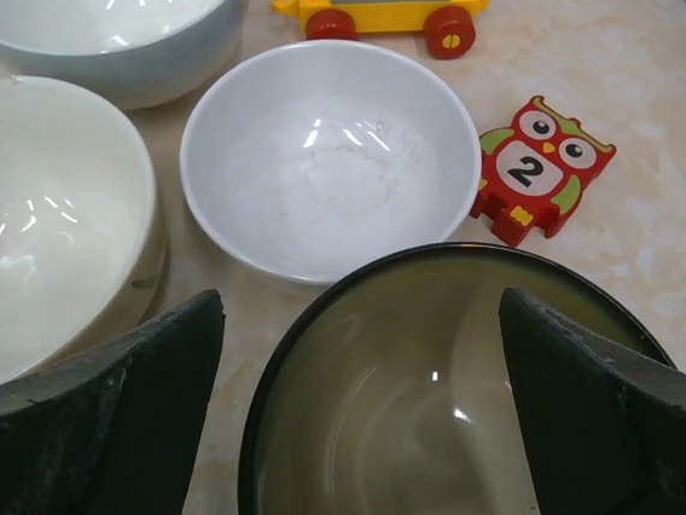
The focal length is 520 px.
Is the arm lined up on the toy at (544, 158), give or take 2 inches? Write 1 for yes and 0 for no. Answer: 0
Distance from the end of the fingers to the white bowl at (331, 158), please. Answer: 4.3 inches.
From the wrist camera view, how far is the beige bowl at (384, 433) from the fingertips? Answer: 2.6 inches.
